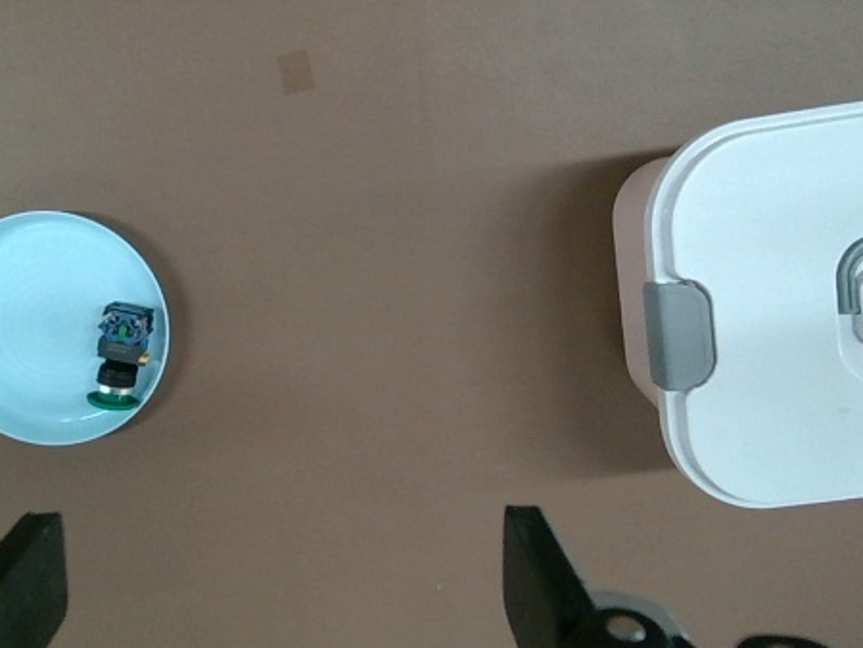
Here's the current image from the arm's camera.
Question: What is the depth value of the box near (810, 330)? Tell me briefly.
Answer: Estimated at 17.1 in.

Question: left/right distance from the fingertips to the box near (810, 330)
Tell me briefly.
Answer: Just about 11.4 in to the right.

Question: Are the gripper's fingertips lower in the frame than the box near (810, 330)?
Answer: Yes.

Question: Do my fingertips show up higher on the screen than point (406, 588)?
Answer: Yes.

